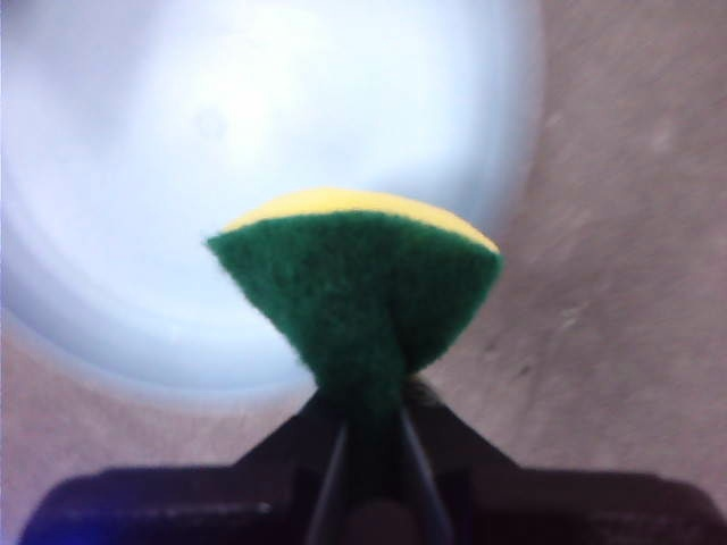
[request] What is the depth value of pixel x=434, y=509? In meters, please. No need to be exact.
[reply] 0.07 m
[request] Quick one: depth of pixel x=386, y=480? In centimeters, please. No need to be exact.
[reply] 10 cm
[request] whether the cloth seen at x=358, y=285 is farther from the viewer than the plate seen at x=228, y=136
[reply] no
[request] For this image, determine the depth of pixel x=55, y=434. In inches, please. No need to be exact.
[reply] 11 in
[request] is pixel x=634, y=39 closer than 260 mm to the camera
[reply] no
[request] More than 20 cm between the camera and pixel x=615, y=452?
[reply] yes
